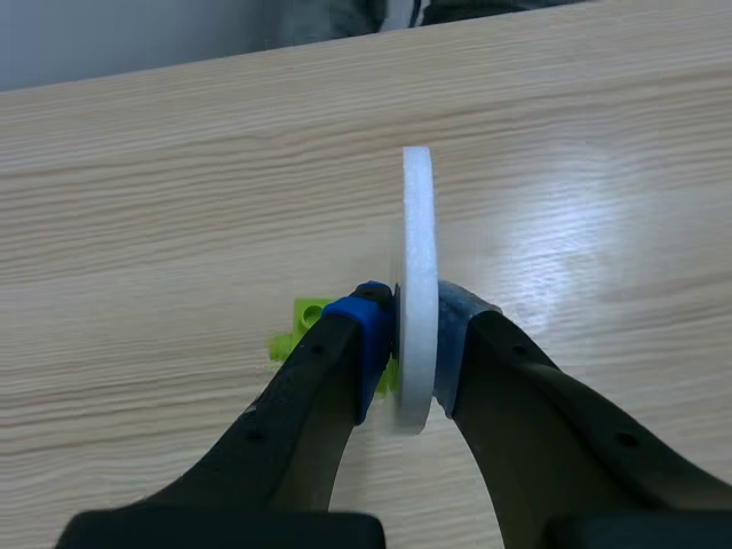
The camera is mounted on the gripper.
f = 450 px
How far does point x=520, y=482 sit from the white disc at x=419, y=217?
About 6.9 cm.
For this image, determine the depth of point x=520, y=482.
10.1 cm from the camera.
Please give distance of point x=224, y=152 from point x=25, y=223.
12.1 cm or so.
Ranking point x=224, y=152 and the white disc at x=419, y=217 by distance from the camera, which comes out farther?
Probably point x=224, y=152.
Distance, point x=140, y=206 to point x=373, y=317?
About 18.6 cm apart.
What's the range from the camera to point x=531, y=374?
Around 9.7 cm.
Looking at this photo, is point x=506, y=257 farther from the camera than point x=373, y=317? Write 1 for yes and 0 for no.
1
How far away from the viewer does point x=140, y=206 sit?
I'd estimate 25.1 cm.
